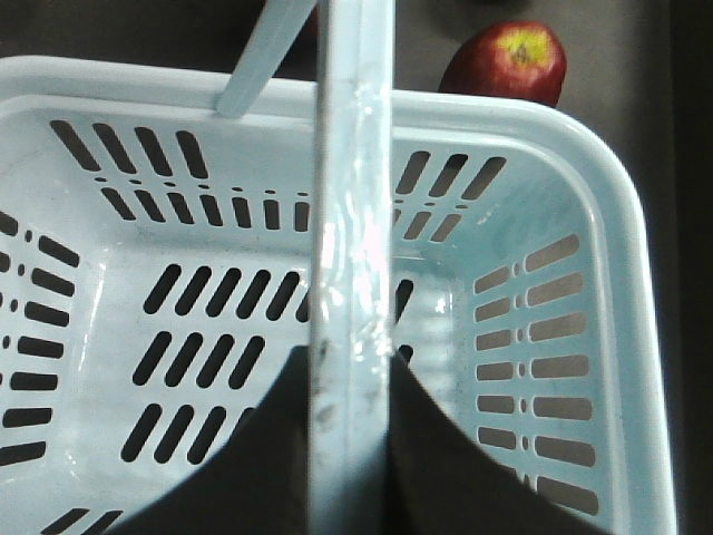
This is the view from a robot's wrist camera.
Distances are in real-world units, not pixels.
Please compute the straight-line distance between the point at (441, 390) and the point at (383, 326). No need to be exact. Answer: It's about 26 centimetres.
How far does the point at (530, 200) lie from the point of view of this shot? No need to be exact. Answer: Approximately 25 centimetres.
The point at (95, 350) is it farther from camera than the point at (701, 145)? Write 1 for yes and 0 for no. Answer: 0
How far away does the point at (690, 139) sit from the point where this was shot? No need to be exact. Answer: Its depth is about 40 centimetres.
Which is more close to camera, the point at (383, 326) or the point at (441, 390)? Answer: The point at (383, 326), I think.
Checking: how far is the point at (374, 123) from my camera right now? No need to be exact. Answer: Estimated at 10 centimetres.
